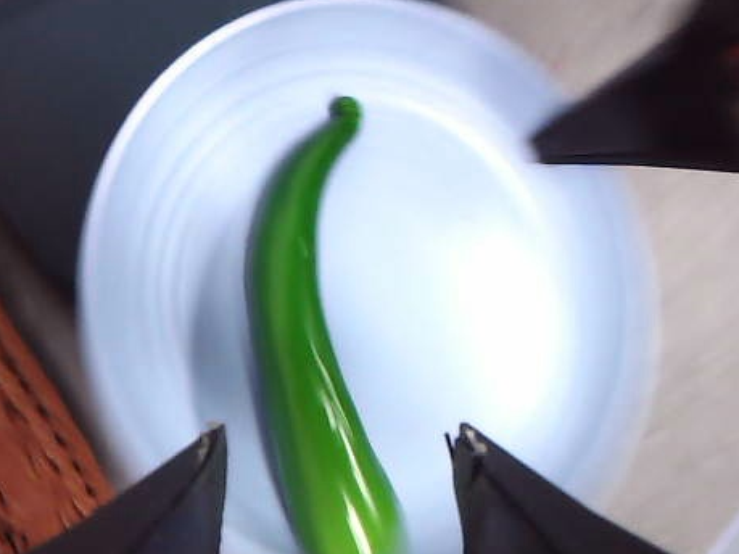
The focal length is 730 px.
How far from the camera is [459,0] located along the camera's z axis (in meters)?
0.445

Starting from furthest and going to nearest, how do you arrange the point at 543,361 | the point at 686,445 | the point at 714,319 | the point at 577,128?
the point at 714,319, the point at 686,445, the point at 543,361, the point at 577,128

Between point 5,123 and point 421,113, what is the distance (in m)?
0.195

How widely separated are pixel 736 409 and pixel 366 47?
0.892ft

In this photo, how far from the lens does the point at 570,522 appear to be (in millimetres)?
93

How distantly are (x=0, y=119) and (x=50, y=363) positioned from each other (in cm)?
12.0

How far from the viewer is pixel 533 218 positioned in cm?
37.0

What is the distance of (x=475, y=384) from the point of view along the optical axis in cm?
33.1

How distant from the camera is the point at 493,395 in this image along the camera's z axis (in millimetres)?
335

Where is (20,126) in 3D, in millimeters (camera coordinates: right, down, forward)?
(-162, -70, 336)

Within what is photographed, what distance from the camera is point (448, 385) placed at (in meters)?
0.322

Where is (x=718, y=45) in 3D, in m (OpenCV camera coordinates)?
(0.113, -0.075, 0.245)

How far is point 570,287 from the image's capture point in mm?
372

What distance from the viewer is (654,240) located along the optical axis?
1.379 feet

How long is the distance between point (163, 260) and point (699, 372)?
0.943ft

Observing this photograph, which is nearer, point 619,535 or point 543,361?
point 619,535

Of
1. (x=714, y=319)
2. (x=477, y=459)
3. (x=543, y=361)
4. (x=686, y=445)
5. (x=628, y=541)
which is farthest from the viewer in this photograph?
(x=714, y=319)

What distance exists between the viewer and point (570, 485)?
34.1 centimetres

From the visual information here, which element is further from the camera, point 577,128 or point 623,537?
point 577,128

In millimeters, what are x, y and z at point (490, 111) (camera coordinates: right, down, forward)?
(61, -84, 379)

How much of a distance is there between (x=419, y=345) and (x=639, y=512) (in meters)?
0.148

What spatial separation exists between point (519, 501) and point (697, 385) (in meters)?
0.336

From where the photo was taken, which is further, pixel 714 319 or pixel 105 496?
pixel 714 319
